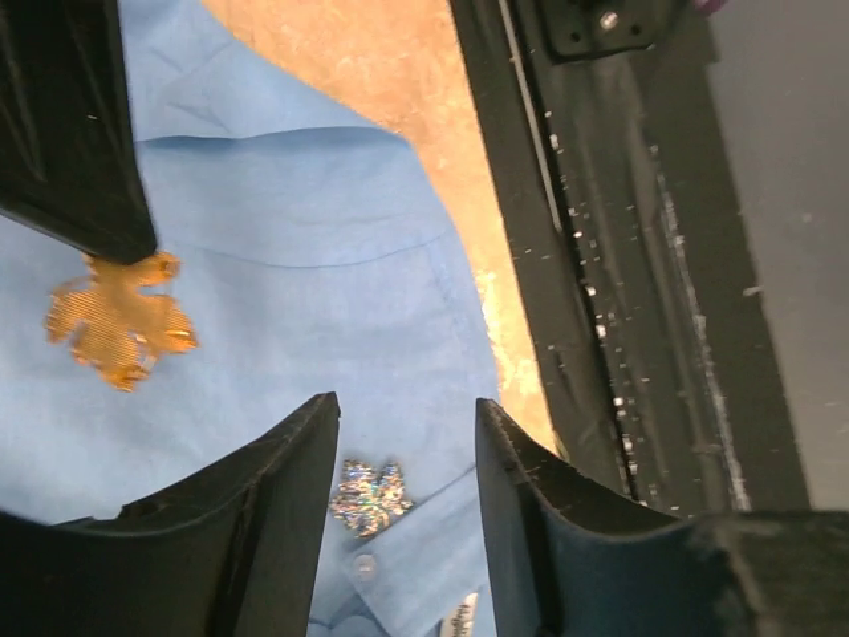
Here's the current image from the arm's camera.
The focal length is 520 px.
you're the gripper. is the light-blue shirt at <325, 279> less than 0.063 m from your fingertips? Nope
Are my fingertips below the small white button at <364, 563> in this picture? Nope
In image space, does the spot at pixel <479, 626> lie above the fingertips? Nope
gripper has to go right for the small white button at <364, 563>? Nope
